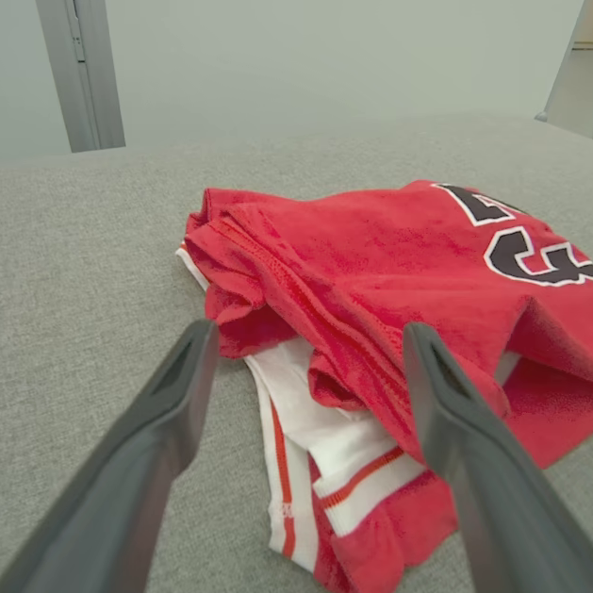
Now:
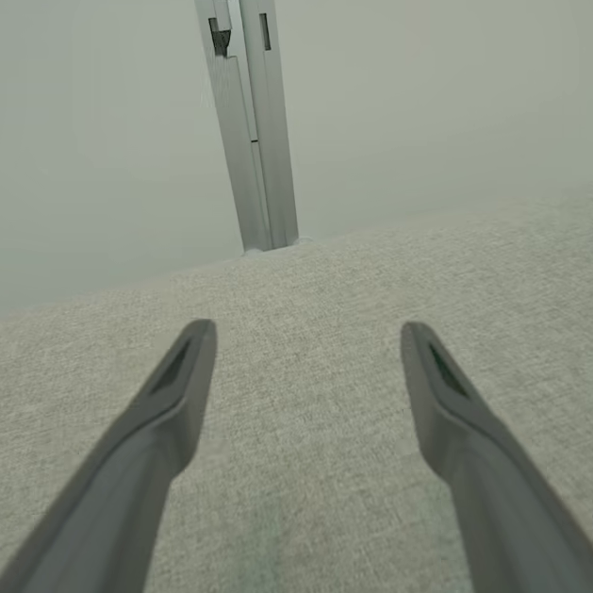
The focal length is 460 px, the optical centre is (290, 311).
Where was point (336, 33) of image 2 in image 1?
out of view
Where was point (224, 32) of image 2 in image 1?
out of view
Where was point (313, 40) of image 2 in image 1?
out of view
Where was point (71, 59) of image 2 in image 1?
out of view
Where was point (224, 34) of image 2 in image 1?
out of view
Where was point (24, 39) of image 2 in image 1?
out of view
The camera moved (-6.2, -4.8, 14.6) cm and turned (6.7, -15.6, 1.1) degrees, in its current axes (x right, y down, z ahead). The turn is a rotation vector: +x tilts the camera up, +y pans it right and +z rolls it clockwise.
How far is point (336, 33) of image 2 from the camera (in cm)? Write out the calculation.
In image 1: out of view, so can't triangulate
Estimated depth ≈ 50.6 cm
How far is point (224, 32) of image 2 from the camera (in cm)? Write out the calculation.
In image 1: out of view, so can't triangulate
Estimated depth ≈ 48.2 cm
